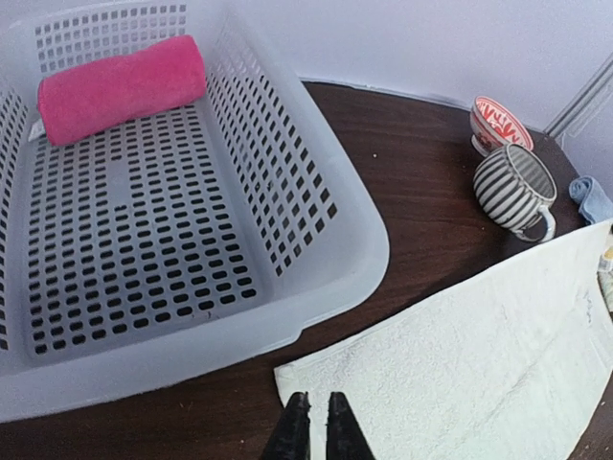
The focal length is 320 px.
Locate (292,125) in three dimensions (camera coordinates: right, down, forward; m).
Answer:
(-0.014, -0.073, 0.196)

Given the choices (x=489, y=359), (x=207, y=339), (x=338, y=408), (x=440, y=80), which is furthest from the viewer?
(x=440, y=80)

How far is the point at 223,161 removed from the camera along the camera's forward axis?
0.27m

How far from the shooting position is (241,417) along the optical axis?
18.5cm

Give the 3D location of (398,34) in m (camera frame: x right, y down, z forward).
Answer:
(0.118, -0.285, 0.378)

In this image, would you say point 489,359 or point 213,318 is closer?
point 213,318

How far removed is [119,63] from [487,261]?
1.363 ft

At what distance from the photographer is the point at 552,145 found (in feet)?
1.95

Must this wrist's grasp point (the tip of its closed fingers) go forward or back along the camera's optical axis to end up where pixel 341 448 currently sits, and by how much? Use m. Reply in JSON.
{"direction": "back", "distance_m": 0.031}

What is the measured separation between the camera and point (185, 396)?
181mm

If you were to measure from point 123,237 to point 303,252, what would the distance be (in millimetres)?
142

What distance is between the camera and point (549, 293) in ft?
1.08

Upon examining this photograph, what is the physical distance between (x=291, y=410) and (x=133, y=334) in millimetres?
158

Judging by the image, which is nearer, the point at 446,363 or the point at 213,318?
the point at 213,318

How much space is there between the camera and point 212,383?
0.19m

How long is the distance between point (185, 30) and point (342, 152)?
0.24m

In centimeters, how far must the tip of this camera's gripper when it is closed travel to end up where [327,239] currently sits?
9.8

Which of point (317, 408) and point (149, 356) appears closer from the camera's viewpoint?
point (149, 356)

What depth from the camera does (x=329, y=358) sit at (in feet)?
0.73

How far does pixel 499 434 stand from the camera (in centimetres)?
22.0

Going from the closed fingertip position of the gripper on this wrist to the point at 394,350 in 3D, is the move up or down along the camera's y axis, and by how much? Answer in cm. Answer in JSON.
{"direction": "down", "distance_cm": 3.5}

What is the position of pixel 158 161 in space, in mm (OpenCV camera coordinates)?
(-138, -69, 258)

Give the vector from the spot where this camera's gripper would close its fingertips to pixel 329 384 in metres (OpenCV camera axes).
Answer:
(0.009, 0.050, 0.119)

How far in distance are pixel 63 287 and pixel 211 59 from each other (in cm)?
25.0

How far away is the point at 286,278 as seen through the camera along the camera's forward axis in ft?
0.69

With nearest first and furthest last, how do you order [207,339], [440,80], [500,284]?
[207,339] → [500,284] → [440,80]

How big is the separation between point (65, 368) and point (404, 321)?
23.7cm
